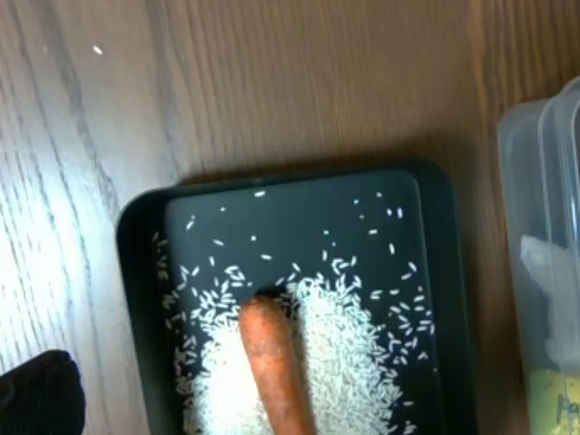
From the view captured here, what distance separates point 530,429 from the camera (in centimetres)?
37.1

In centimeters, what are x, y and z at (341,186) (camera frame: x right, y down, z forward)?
(3.3, -2.0, 33.8)

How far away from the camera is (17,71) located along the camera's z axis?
1.058ft

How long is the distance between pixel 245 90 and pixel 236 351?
6.36 inches

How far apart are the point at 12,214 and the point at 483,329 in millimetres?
302

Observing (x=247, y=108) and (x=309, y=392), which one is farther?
(x=309, y=392)

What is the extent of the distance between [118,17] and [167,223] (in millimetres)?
124

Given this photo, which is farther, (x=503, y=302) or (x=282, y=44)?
(x=503, y=302)

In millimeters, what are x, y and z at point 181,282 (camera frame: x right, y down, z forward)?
(-65, 39, 343)

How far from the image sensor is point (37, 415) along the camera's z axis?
3.53 inches

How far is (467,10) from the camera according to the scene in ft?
1.074

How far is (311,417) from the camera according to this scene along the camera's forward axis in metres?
0.351

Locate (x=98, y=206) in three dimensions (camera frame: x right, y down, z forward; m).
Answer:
(-0.113, -0.007, 0.336)

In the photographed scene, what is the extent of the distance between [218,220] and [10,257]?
0.124 m

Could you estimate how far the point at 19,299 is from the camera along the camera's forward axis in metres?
0.343

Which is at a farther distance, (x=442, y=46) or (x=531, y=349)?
(x=531, y=349)

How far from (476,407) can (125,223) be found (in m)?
0.245

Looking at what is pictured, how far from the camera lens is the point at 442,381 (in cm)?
36.1

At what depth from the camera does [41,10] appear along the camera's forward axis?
318 mm

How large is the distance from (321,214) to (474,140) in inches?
4.29

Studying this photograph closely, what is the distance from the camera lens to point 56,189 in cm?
33.4
